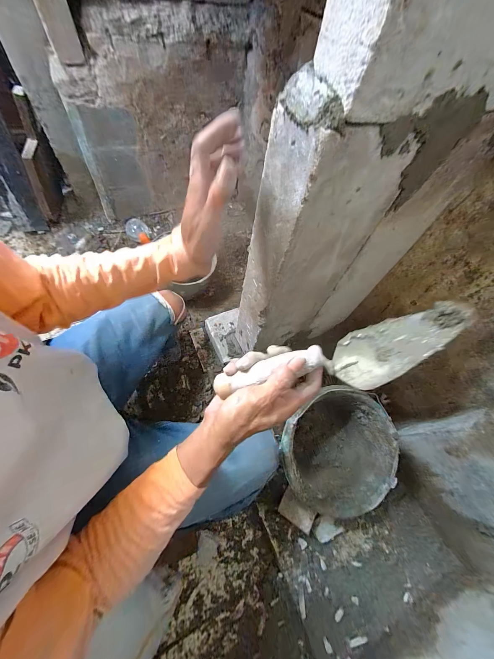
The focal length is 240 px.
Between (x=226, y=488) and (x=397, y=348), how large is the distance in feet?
1.233

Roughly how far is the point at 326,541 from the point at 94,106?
4.753 feet

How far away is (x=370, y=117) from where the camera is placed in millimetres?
232

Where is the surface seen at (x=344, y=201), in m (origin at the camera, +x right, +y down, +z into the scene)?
(0.130, -0.172, 0.320)

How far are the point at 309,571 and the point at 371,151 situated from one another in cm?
85.5

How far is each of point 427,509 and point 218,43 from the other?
1.530m

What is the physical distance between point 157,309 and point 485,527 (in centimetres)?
89.1

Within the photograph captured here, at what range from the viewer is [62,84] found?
0.722m

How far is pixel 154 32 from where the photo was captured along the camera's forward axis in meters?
0.713

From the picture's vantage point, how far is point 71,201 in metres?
1.222

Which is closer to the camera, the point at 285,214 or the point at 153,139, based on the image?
the point at 285,214

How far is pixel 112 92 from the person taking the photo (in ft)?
2.519

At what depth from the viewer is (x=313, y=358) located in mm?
295

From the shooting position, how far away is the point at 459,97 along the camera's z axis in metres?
0.263

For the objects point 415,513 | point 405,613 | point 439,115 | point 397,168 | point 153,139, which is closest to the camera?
point 439,115

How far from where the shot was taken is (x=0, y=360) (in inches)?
9.50

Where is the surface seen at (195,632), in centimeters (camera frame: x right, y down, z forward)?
(-11.6, 67.7, 53.3)

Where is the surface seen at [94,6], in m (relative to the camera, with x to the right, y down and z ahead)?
(-0.408, -0.866, 0.640)

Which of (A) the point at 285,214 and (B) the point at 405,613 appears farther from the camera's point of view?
(B) the point at 405,613

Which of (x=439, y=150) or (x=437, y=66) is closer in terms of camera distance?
(x=437, y=66)

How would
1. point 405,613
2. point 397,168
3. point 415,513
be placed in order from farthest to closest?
point 415,513, point 405,613, point 397,168

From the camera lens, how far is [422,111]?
25.5cm

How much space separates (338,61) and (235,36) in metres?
0.939
